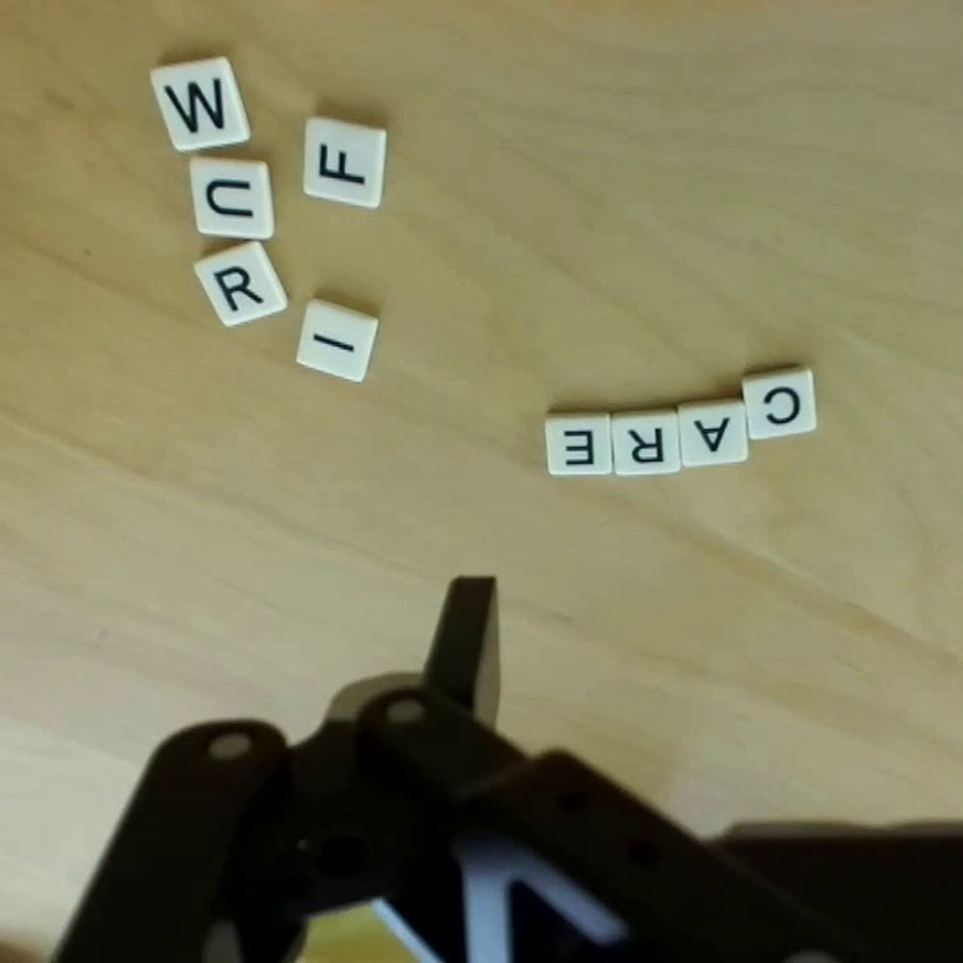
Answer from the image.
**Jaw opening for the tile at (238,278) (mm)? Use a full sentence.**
Side to side, the width of the tile at (238,278) is about 19 millimetres.

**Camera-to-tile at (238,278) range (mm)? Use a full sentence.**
The picture puts the tile at (238,278) at a depth of 257 millimetres.

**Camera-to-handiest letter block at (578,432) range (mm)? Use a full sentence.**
The handiest letter block at (578,432) is at a depth of 277 millimetres.

